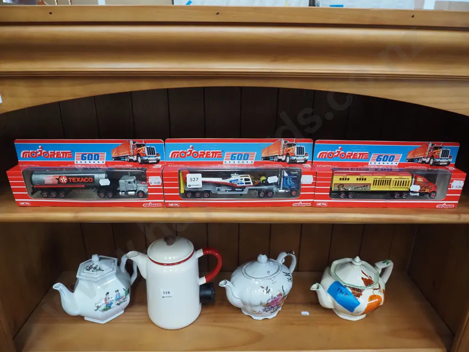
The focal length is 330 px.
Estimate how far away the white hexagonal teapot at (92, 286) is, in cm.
70.9
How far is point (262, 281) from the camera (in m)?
0.691
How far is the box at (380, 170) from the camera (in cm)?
54.6
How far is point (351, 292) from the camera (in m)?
0.686
